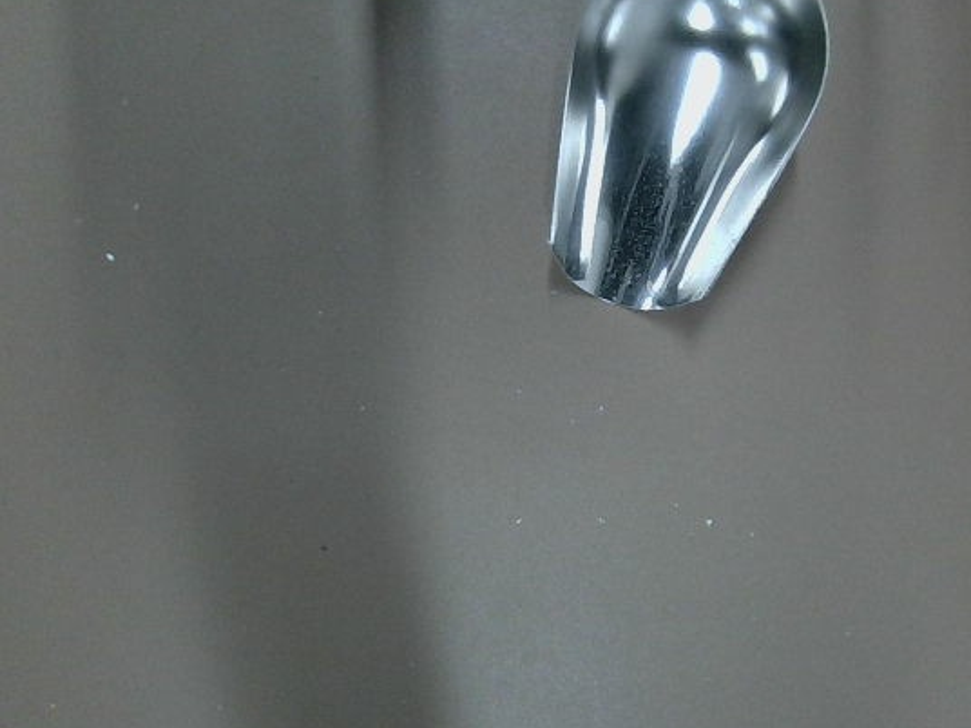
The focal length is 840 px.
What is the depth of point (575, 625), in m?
0.366
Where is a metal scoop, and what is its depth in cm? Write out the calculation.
Position in the image: (689, 133)
Edges: (562, 112), (799, 141)
Span in the image = √((799 − 562)² + (141 − 112)²) = 239 px
Actual span ≈ 9.6 cm
Distance from the camera = focal length × actual span ÷ span in the image = 840 × 9.6 ÷ 239 = 33.7 cm
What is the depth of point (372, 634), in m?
0.360
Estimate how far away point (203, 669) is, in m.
0.356
